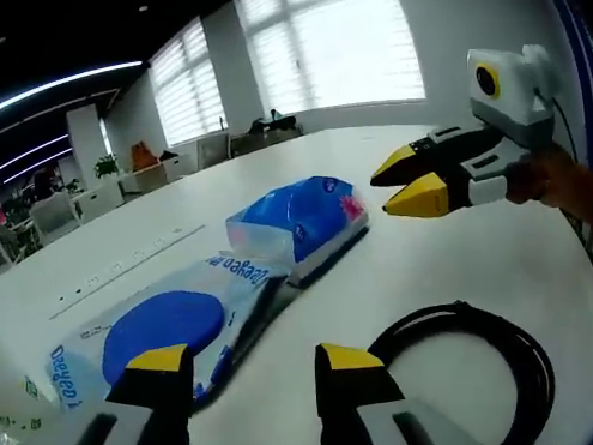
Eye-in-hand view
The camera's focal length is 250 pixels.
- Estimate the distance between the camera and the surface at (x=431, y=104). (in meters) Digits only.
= 1.74
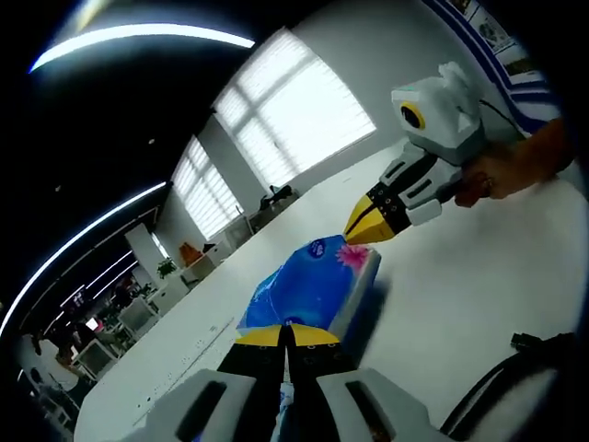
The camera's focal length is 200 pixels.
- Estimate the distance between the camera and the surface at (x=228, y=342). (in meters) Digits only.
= 0.25
